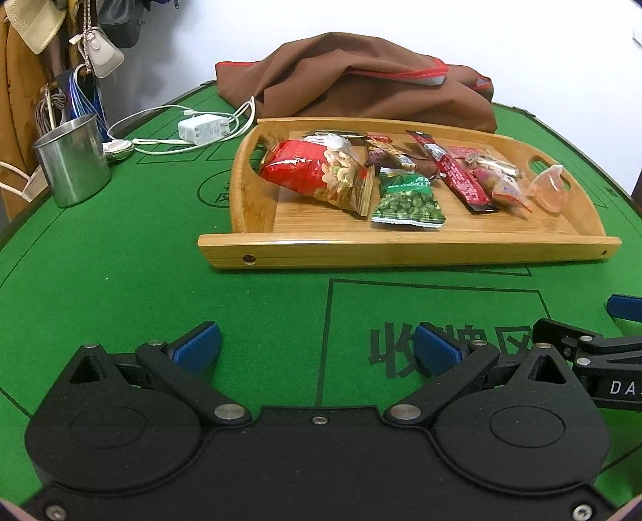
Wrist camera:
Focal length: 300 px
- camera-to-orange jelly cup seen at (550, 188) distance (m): 0.229
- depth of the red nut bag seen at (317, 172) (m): 0.210
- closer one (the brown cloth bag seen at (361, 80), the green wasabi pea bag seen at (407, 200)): green wasabi pea bag
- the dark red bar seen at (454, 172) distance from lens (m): 0.258
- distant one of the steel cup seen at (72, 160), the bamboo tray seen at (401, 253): steel cup
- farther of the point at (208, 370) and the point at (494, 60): point at (494, 60)
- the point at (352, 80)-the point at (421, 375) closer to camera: point at (421, 375)
